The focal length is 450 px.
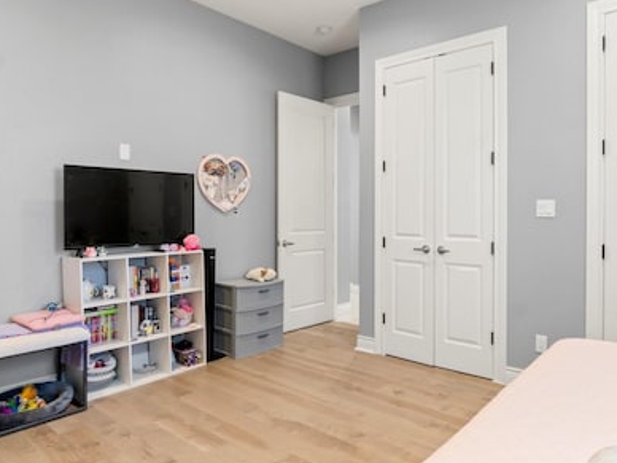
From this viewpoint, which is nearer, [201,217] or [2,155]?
[2,155]

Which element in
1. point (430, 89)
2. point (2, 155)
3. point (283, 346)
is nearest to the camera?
point (2, 155)

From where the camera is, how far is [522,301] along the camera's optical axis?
2964 mm

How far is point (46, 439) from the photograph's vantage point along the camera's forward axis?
2479mm

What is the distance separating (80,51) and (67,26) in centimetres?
17

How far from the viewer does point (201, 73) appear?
12.7 ft

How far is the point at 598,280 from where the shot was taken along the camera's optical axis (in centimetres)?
263

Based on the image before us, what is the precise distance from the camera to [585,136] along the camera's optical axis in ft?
8.70

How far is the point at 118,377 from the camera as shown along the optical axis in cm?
327

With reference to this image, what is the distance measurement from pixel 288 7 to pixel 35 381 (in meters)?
3.38

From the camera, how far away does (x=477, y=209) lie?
10.4ft

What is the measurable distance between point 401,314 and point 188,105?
244 centimetres

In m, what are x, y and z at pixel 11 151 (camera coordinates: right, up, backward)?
(-1.80, 0.49, -2.88)

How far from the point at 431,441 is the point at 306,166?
301 centimetres

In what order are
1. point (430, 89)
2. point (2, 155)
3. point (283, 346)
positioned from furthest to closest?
point (283, 346) > point (430, 89) > point (2, 155)

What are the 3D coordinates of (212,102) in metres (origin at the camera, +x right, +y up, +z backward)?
(-0.82, 1.13, -3.95)

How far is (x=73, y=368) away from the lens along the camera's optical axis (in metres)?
2.99

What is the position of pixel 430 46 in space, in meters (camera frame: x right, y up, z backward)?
(0.94, 1.42, -3.36)

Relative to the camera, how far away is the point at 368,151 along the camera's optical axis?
3.83 meters

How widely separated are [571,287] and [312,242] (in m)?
2.57

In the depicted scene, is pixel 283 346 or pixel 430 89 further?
pixel 283 346

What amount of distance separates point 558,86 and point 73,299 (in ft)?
11.1

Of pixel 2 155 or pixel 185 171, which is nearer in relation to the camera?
pixel 2 155
